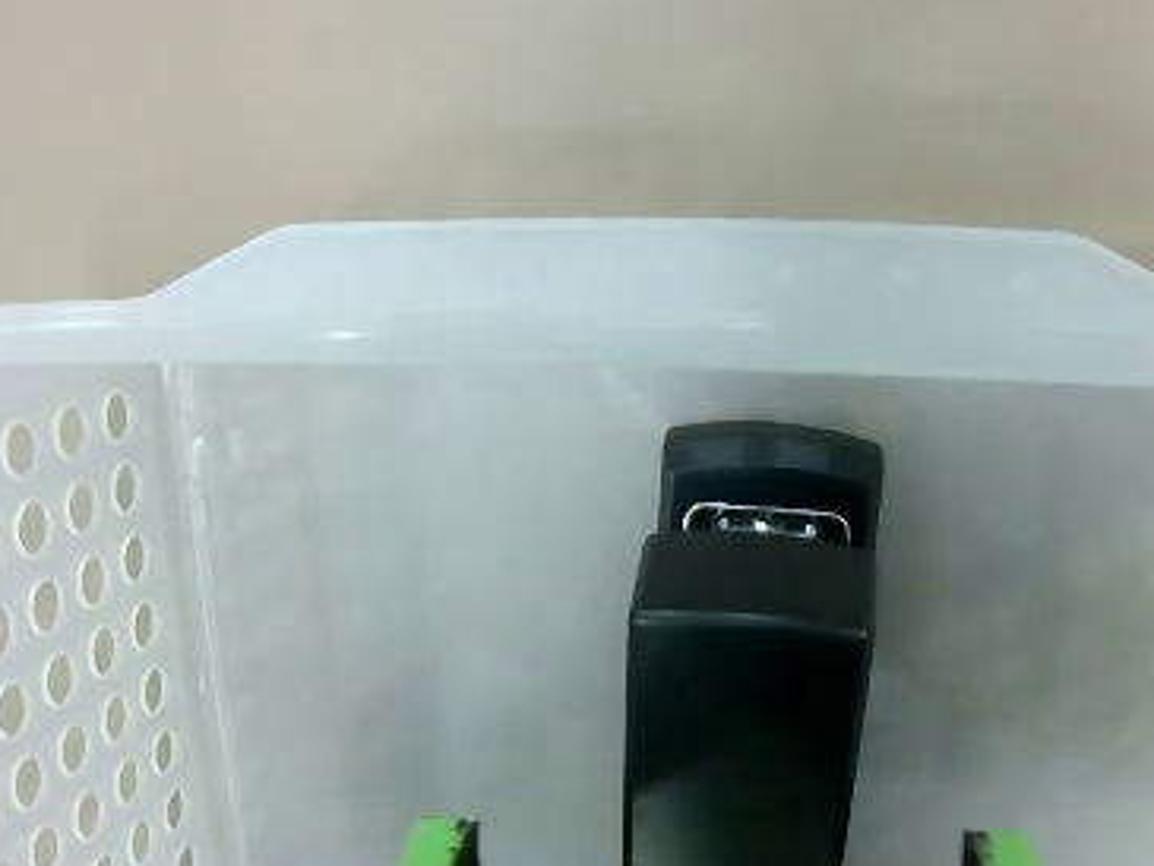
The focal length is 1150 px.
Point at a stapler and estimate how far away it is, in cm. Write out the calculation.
Location: (744, 785)
Edge pixels: (623, 785), (853, 801)
Size in pixels = sqrt((853 - 623)**2 + (801 - 785)**2) = 231 px
True size ~ 3.0 cm
Distance = focal length * true size / size in pixels = 1150 * 3.0 / 231 = 14.9 cm
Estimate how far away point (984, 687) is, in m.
0.184
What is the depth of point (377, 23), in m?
0.169
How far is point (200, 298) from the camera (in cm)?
10.8
